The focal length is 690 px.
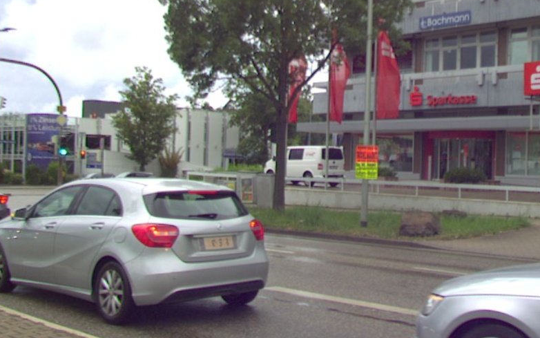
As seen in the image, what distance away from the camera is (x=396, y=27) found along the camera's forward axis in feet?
73.1

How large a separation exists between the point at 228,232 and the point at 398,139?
35.6 m

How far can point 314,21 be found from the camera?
1964 cm

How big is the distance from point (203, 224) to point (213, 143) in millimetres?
71629

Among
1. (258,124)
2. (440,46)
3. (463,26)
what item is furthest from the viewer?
(258,124)

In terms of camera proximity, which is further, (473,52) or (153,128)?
(153,128)

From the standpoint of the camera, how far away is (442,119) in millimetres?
34012

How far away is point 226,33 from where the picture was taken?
2026cm

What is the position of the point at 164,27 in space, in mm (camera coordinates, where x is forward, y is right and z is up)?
(21611, -3215, 4238)

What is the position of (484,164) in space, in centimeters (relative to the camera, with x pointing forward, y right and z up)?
(3611, 1158, 22)

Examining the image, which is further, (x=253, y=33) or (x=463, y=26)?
(x=463, y=26)

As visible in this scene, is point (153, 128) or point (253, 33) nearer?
point (253, 33)

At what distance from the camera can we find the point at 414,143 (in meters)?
36.0

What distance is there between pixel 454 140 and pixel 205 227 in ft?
100

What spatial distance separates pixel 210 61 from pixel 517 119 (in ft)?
51.7

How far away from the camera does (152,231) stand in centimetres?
676

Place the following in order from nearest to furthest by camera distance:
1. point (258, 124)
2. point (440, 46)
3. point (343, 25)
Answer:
point (343, 25) < point (440, 46) < point (258, 124)

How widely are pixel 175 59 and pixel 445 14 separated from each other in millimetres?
17012

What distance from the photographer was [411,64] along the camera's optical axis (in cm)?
3611

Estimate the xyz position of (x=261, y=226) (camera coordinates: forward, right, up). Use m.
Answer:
(7.60, -0.08, -0.61)

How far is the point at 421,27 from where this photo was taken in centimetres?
3407

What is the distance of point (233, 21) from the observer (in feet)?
59.4

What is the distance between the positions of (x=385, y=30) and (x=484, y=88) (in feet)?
38.7
